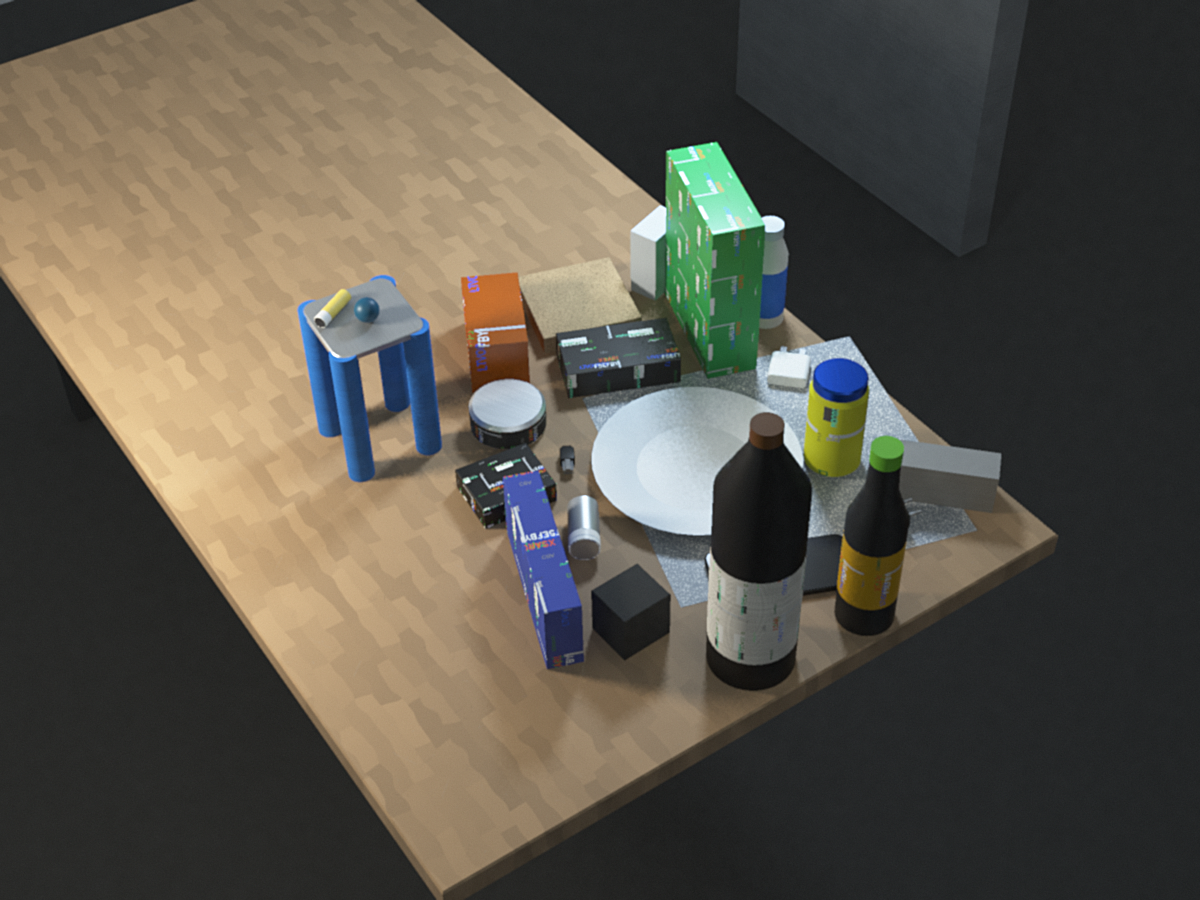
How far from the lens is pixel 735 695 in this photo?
1.67 m

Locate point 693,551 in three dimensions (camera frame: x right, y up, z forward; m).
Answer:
(0.097, -0.105, 1.801)

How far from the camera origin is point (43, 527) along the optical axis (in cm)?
305.1

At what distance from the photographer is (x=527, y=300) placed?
2.06 metres

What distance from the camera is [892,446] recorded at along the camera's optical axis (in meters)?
1.58

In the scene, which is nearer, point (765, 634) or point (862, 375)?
point (765, 634)

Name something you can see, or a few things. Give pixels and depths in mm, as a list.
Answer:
- can (507, 414): 1903 mm
- bottle (873, 545): 1626 mm

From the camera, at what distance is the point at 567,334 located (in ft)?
6.55

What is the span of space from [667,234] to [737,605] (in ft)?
1.95

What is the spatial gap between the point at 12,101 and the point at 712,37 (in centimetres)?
212.3

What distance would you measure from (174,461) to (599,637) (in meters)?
0.53

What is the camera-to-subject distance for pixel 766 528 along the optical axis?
1512 millimetres

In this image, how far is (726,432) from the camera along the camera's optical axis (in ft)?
6.30

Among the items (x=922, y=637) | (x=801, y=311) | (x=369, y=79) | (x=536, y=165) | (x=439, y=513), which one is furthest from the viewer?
(x=801, y=311)

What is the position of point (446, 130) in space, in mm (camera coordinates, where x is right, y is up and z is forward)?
(-208, 433, 2360)

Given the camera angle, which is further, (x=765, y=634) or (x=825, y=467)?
(x=825, y=467)

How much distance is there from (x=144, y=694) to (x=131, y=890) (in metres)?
0.36

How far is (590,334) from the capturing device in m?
2.00
